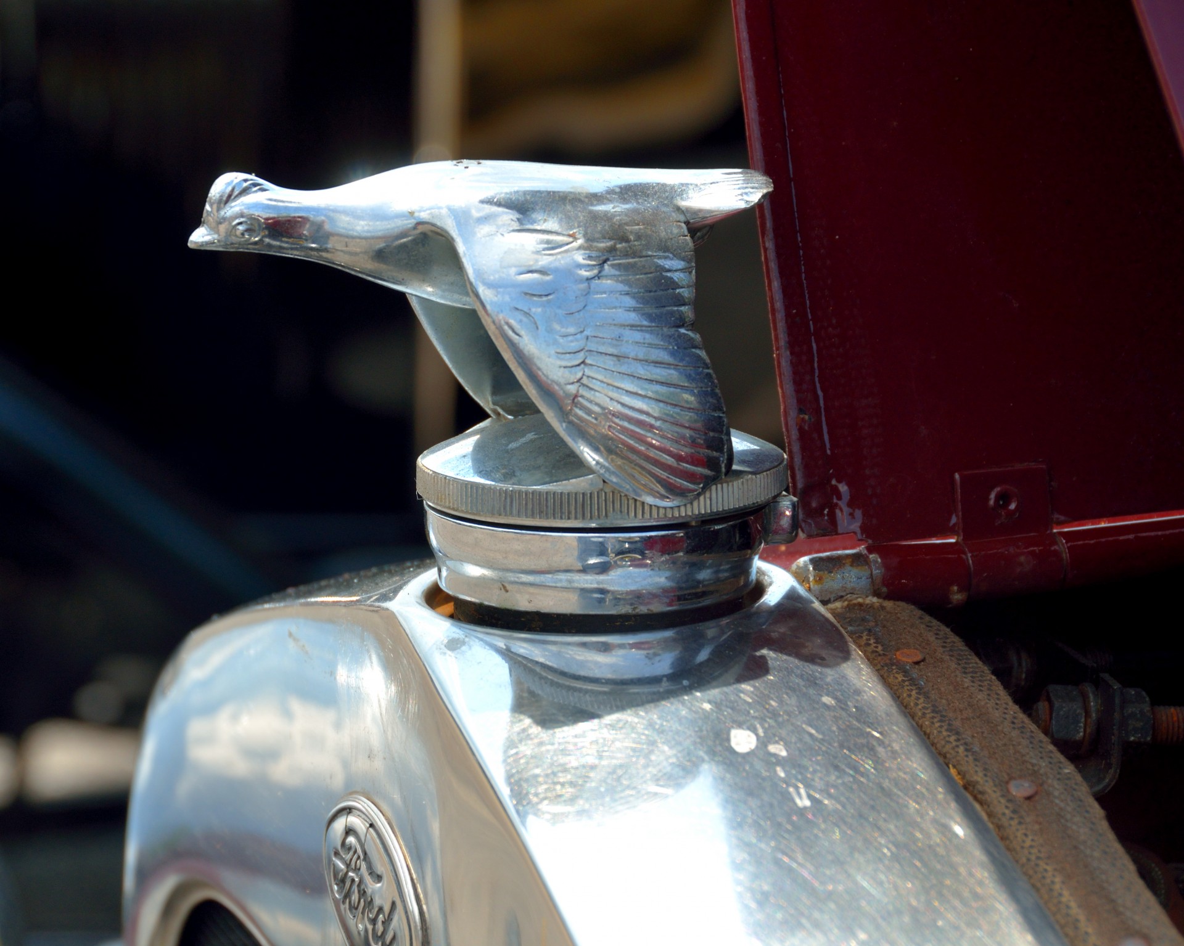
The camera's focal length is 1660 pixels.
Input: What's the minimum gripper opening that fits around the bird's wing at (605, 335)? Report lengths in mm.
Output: Roughly 42 millimeters.
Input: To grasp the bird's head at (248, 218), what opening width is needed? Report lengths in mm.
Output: I'd say 17 millimeters.
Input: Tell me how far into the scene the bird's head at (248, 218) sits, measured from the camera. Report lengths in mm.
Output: The bird's head at (248, 218) sits about 371 millimeters away.
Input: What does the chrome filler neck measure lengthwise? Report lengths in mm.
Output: Roughly 83 millimeters.
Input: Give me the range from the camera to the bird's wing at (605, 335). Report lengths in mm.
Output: 350 millimeters, roughly.
